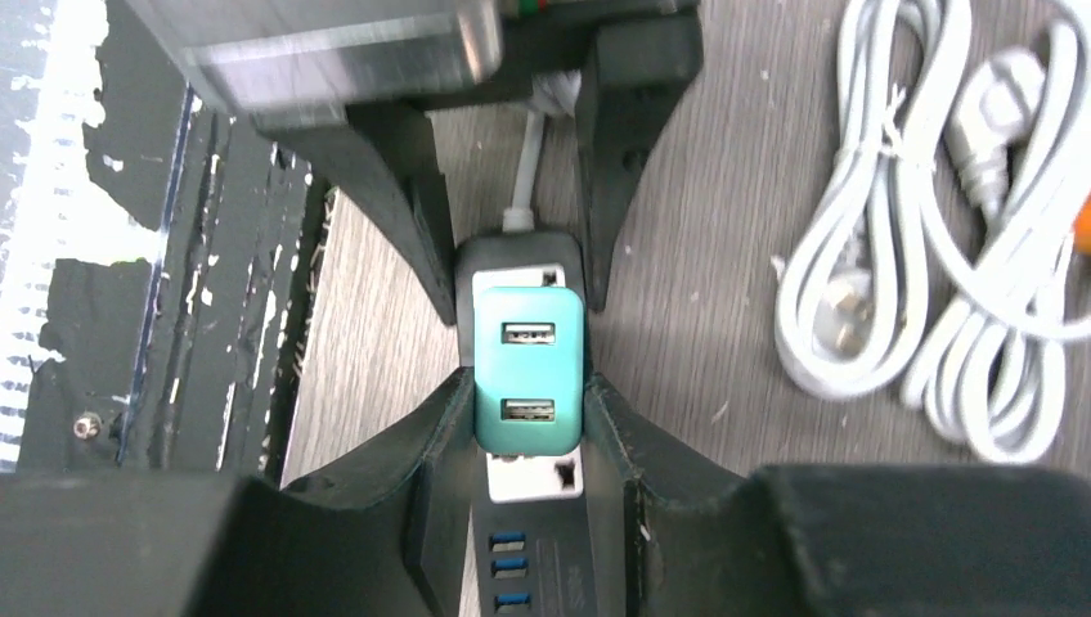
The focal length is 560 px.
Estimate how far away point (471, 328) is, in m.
0.202
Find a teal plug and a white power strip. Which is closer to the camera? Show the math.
Teal plug: at (528, 318), depth ≈ 12.8 cm
White power strip: at (528, 478), depth ≈ 20.0 cm
Depths: 12.8 < 20.0
Closer: teal plug
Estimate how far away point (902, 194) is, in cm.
19.7
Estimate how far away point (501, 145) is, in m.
0.237
